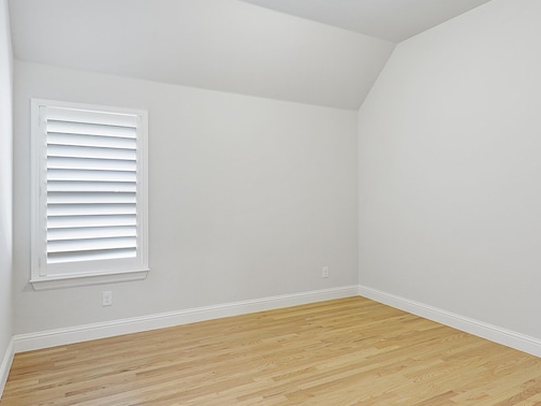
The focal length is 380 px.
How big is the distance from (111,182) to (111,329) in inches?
50.4

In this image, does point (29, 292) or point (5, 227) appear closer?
point (5, 227)

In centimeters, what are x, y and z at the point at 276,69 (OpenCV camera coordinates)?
(6, -135, 378)

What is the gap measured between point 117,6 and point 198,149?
1.36 m

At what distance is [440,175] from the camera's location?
3.68m

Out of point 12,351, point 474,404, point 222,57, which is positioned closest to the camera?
point 474,404

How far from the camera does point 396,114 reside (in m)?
4.14

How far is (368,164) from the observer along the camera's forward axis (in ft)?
14.8

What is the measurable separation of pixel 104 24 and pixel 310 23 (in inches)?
71.1

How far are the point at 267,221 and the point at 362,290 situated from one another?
5.03 ft

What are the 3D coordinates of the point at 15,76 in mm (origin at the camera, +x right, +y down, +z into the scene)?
(-2009, -994, 2897)

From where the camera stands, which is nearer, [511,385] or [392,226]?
[511,385]

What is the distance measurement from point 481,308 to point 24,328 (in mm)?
3806

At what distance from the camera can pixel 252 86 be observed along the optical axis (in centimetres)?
384

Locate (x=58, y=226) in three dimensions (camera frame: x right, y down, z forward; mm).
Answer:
(-1717, 185, 3014)

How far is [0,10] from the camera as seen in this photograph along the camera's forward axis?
7.13 ft

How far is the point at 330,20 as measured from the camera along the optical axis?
11.5 feet

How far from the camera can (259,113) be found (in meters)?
4.00

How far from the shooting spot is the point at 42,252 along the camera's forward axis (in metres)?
2.97

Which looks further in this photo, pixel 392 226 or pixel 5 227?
pixel 392 226

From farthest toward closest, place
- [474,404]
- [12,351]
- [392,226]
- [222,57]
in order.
[392,226] > [222,57] > [12,351] > [474,404]

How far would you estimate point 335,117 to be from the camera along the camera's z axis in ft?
14.7

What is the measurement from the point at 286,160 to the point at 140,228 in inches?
67.7
